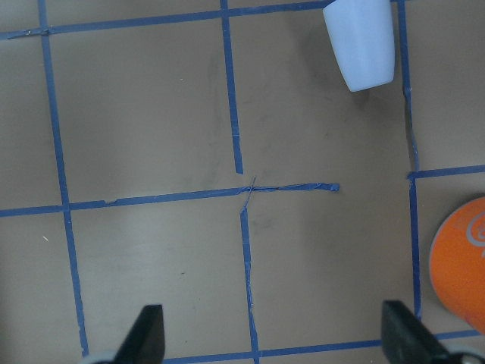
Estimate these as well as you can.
Along the approach direction, how far is the large orange can at x=462, y=258 past the fingertips? I need it in metres. Roughly is fine. Tell me briefly.
About 0.26 metres, forward only.
Based on this wrist cam shot, is the large orange can at x=462, y=258 left of where the TCP is now?
no
